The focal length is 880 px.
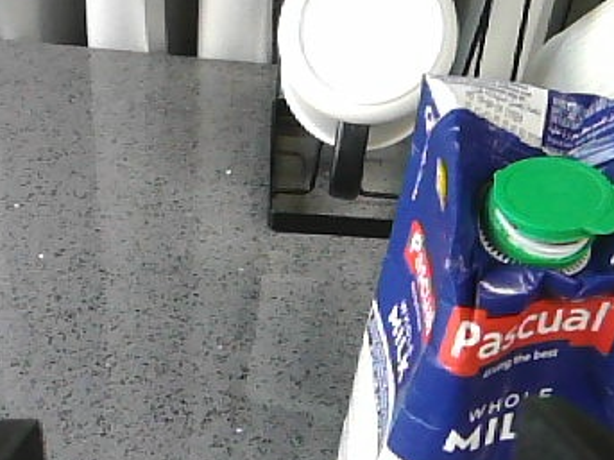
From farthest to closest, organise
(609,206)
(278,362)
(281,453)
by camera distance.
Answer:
1. (278,362)
2. (281,453)
3. (609,206)

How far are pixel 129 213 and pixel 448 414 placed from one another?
1.032ft

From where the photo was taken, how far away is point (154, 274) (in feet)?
1.565

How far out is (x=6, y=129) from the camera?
0.571m

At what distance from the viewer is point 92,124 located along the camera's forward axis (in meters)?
0.586

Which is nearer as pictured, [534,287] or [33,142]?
[534,287]

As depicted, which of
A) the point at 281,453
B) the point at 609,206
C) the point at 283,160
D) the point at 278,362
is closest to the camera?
the point at 609,206

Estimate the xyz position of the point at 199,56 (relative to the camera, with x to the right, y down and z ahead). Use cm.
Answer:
(-8.4, -13.5, 68.7)

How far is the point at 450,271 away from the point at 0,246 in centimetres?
32.9

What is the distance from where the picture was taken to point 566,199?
0.224 m

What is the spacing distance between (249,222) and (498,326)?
0.307 metres

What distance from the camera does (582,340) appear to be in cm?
24.3

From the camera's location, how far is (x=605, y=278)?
0.227 metres

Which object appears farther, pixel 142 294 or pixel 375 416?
pixel 142 294

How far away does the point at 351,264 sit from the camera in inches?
19.63

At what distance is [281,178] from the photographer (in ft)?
1.785

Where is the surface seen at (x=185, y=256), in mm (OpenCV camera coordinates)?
(-68, 15, 491)

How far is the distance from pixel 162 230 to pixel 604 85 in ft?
0.824

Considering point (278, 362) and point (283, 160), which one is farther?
point (283, 160)

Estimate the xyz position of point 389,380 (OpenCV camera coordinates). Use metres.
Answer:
(0.026, 0.047, 0.276)

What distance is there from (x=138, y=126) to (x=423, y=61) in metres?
0.243

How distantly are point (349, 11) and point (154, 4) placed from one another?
276 millimetres

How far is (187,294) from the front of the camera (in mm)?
467
